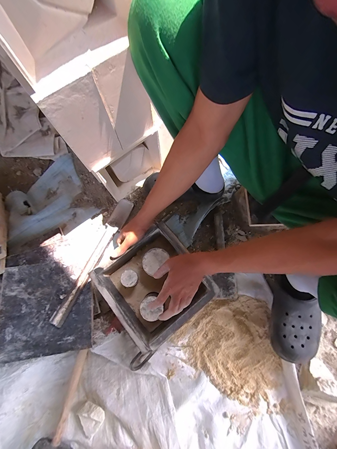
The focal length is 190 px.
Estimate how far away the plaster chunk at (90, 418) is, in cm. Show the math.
Endpoints: (103, 409), (84, 435)
True size ≈ 8.2 cm
Size in the image = sqrt((103 - 84)^2 + (435 - 409)^2) = 32 px
Distance from the camera = focal length * true size / size in the image = 190 * 8.2 / 32 = 48.7 cm
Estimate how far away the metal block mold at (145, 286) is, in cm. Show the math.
Endpoints: (130, 363), (215, 294)
True size ≈ 29.7 cm
Size in the image = sqrt((215 - 130)^2 + (363 - 294)^2) = 109 px
Distance from the camera = focal length * true size / size in the image = 190 * 29.7 / 109 = 51.8 cm
